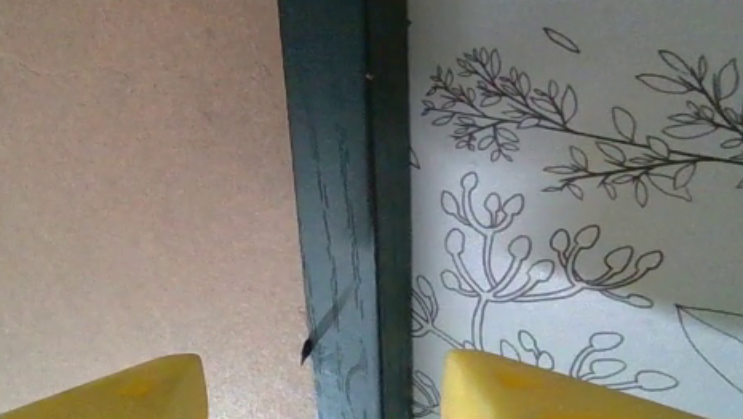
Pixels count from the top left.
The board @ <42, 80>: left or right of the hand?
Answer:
left
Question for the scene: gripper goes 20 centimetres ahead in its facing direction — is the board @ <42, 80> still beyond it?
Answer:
no
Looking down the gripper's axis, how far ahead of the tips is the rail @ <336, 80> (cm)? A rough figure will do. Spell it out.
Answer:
three centimetres
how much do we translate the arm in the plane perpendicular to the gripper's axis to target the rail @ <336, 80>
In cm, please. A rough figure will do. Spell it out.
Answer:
right zero centimetres and up four centimetres
